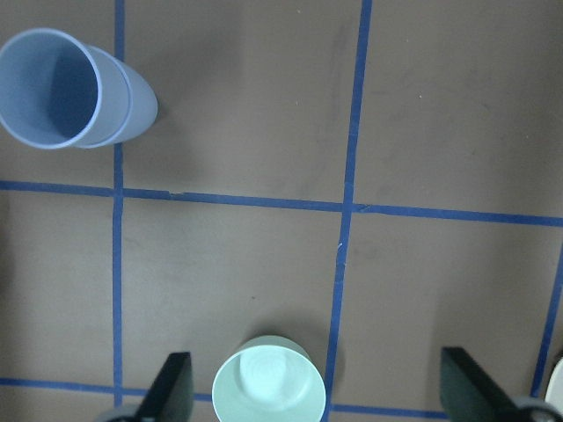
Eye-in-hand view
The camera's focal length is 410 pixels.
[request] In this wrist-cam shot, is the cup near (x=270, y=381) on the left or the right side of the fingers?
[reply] left
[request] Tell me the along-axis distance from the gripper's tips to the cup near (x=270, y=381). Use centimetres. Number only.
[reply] 28.5
